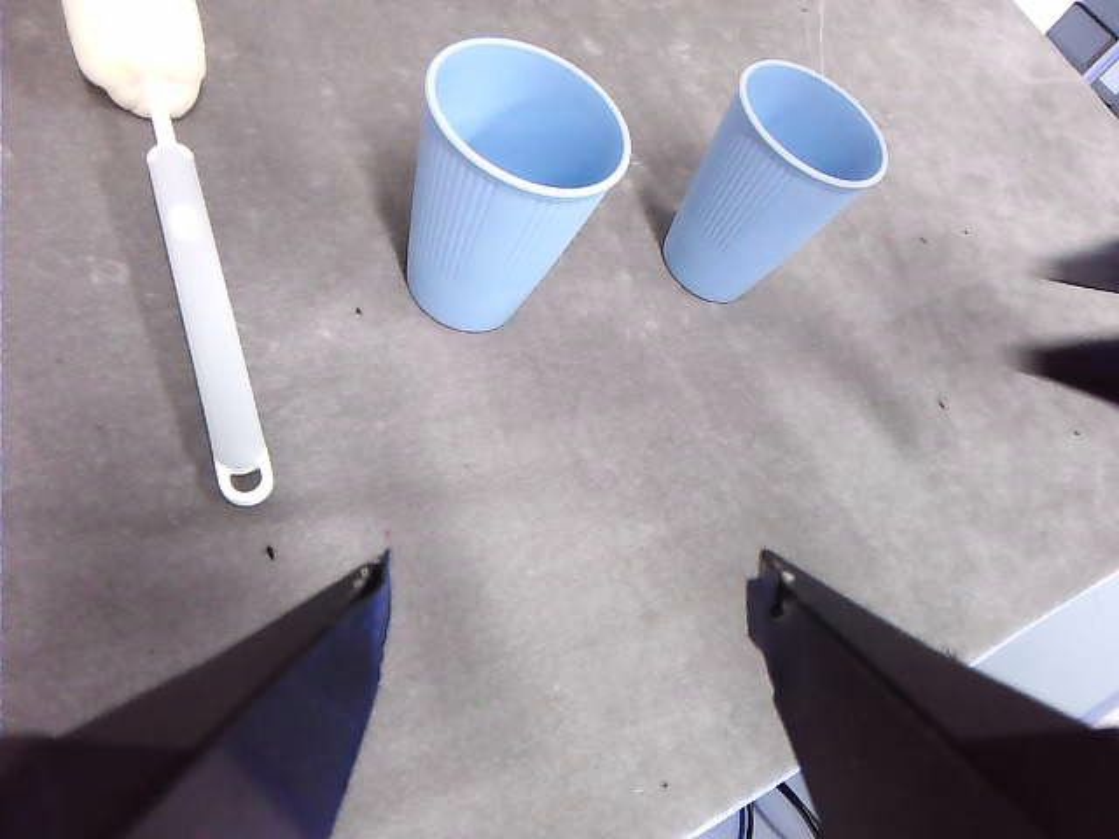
In a mirrored copy of this image, which would be further left, the cup or the handle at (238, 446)?
1: the handle
2: the cup
2
With scissors working up from the picture's bottom, which of the cup or the handle do they reach first?
1: the handle
2: the cup
1
Would pushing the cup to the left, as seen from the camera, move it toward the handle?
1: no
2: yes
2
